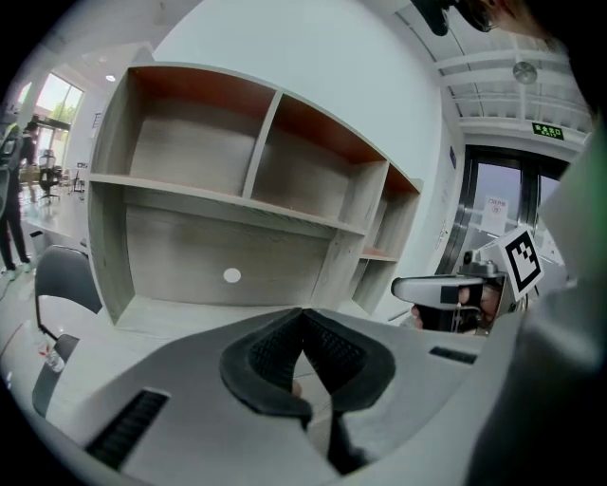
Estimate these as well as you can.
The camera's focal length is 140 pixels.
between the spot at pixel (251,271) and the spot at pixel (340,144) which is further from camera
spot at pixel (251,271)
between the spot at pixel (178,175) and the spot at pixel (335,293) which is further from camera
spot at pixel (335,293)
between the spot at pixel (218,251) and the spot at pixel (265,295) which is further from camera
spot at pixel (265,295)
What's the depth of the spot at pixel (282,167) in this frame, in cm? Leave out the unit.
35.2
